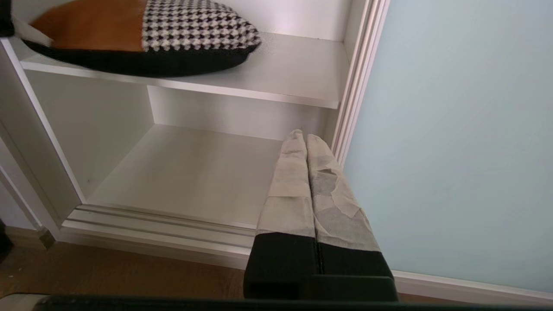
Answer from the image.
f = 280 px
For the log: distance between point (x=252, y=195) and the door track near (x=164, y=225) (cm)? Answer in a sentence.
In the real scene, point (x=252, y=195) and the door track near (x=164, y=225) are separated by 29.3 centimetres, point to point.
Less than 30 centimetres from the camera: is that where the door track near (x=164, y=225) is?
No
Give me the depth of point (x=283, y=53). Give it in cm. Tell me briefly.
The range from the camera to point (x=283, y=53) is 78.4 centimetres.
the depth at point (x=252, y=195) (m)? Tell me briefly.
Point (x=252, y=195) appears at a camera distance of 0.965 metres.
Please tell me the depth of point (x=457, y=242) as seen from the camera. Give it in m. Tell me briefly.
The distance from the camera to point (x=457, y=242) is 0.647 metres.
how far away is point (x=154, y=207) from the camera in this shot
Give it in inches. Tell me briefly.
Point (x=154, y=207) lies at roughly 35.2 inches from the camera.
